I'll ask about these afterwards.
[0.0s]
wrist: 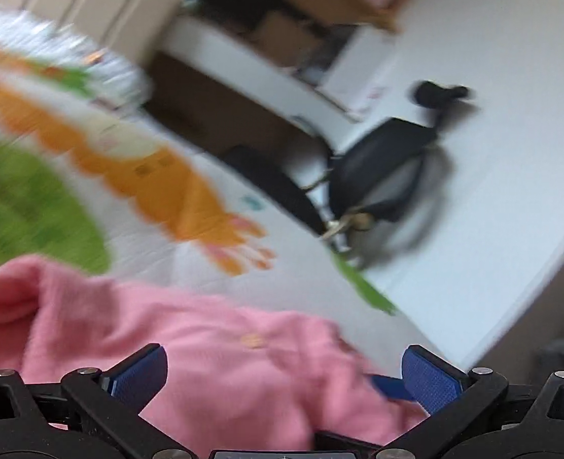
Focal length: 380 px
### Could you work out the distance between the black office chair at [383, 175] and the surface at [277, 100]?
~0.65 metres

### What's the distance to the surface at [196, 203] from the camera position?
Depth: 0.47 metres.

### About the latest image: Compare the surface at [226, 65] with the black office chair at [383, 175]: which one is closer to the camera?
The black office chair at [383, 175] sits closer.

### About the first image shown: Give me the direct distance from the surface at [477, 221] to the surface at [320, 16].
1.45 metres or so.

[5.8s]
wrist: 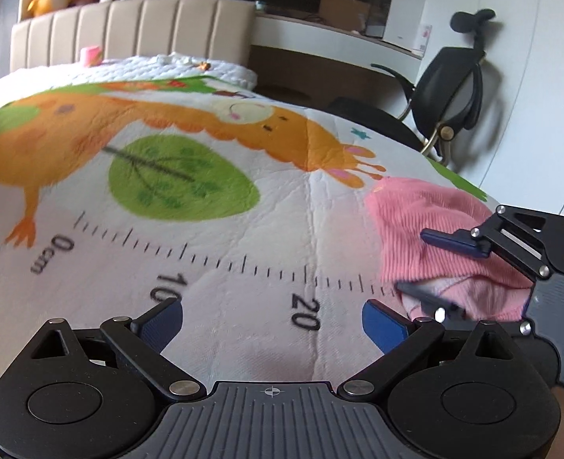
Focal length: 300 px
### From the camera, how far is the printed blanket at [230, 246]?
Approximately 0.25 metres.

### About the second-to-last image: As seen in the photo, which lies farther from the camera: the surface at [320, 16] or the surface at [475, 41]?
That's the surface at [320, 16].

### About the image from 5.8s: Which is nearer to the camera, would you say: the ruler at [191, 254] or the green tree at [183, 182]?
Looks like the ruler.

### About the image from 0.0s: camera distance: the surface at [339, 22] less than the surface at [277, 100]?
No

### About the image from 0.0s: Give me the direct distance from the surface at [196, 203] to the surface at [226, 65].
My estimate is 1.14 metres.

